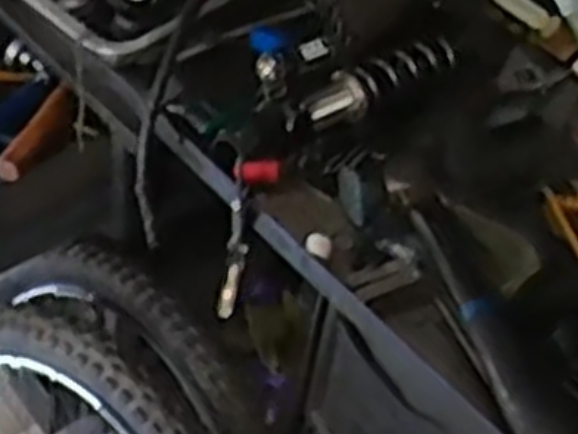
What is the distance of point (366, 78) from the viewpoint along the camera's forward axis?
0.909 meters

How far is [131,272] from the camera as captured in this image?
3.481ft

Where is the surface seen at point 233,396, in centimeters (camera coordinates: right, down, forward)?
(-5.4, 17.4, 98.5)

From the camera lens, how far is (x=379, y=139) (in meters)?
0.896

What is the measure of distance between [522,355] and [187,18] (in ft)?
1.303

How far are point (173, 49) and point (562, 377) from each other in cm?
40.5

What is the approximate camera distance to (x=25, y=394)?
56.13 inches

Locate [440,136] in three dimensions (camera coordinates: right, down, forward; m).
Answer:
(0.129, -0.069, 0.880)

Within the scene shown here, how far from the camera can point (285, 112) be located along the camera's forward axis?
0.865m

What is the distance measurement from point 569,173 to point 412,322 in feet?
0.729

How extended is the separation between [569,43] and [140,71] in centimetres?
41.7

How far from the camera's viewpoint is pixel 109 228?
3.764 ft

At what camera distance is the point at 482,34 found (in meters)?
1.022

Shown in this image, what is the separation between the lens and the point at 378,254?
0.812 metres

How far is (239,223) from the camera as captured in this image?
2.814 feet

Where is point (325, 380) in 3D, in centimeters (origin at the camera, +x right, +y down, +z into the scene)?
(3.4, 15.6, 97.3)
